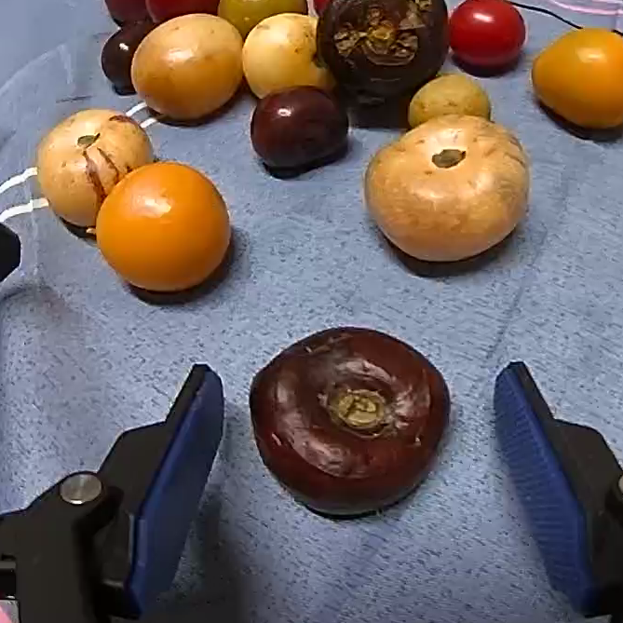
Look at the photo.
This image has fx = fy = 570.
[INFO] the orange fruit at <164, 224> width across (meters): 0.035
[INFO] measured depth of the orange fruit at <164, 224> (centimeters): 14.1
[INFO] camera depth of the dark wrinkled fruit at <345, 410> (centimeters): 11.4
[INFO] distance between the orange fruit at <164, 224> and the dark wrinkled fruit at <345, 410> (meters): 0.067
